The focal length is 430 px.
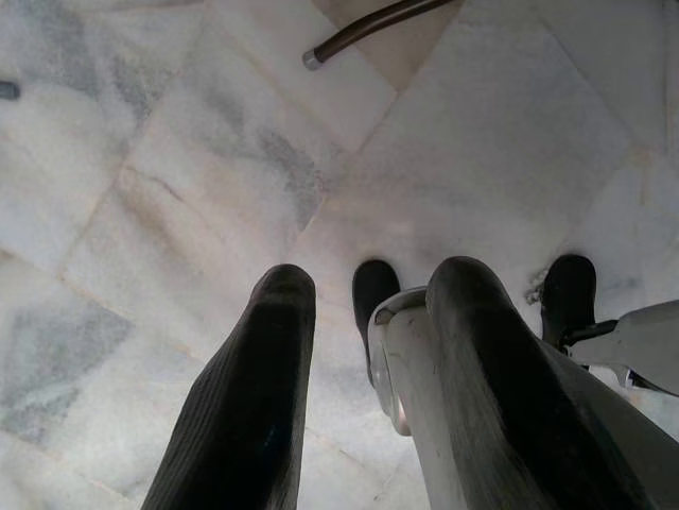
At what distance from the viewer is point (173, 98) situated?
2.070 ft

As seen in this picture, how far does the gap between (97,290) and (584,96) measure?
0.76m

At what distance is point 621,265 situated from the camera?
63.7cm

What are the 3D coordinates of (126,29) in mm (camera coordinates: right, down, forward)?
(-307, -321, 627)

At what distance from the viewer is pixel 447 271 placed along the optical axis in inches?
3.77

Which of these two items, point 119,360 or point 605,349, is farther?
point 119,360

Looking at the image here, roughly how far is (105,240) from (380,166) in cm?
41.7

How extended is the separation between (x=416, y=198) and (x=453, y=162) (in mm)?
74

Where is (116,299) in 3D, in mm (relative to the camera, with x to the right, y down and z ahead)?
(-334, 68, 649)

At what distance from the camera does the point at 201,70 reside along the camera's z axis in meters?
0.63

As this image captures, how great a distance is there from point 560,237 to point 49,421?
0.81 m

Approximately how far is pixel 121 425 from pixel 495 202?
65.0 centimetres

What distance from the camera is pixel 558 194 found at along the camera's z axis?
0.63 m

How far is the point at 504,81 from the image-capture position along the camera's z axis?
2.033ft

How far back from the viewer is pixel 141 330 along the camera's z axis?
0.65 m

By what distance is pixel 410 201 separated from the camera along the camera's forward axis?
2.069 ft

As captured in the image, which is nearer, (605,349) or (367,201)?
(605,349)

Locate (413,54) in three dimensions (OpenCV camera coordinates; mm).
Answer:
(102, -281, 618)

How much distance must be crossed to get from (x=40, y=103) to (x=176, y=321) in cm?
37.2

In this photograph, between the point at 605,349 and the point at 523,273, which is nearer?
the point at 605,349

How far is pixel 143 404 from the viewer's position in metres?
0.66
